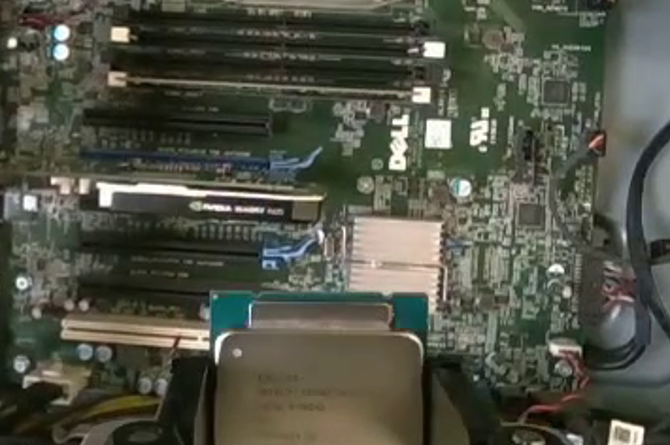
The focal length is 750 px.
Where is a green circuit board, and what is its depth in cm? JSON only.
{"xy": [265, 117], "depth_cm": 35.4}
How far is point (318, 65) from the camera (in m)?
0.35
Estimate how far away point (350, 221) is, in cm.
35.8
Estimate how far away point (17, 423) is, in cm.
34.4
